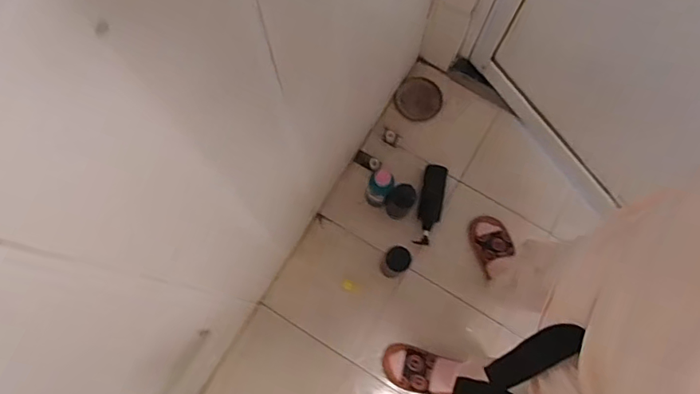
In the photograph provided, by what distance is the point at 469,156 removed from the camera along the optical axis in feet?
4.619

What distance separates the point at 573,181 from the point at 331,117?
69.7 centimetres

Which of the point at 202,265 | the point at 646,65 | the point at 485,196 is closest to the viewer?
the point at 646,65

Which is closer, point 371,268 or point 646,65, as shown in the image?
point 646,65

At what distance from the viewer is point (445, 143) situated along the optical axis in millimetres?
1416

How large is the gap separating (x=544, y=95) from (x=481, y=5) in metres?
0.282

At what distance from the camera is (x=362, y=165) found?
141.2cm

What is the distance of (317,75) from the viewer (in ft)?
4.451

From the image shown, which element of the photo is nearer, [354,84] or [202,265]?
[202,265]

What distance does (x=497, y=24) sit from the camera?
4.088 ft

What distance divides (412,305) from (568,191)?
532mm

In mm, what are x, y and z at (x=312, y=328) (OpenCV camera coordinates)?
(-98, 350, 1303)

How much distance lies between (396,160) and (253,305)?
561 millimetres

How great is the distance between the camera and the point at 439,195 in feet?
4.358

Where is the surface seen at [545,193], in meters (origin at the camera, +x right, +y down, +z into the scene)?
(0.542, -0.010, 1.360)

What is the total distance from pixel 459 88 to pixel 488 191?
317 mm

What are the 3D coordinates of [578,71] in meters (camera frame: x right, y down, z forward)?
(0.555, -0.305, 1.195)

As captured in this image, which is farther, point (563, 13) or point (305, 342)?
point (305, 342)

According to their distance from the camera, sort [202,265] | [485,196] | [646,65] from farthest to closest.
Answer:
[485,196] > [202,265] > [646,65]

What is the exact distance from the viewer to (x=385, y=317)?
1313mm

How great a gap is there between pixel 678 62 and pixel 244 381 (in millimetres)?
1254

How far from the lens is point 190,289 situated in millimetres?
1252

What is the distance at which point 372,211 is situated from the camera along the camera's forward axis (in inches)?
54.16
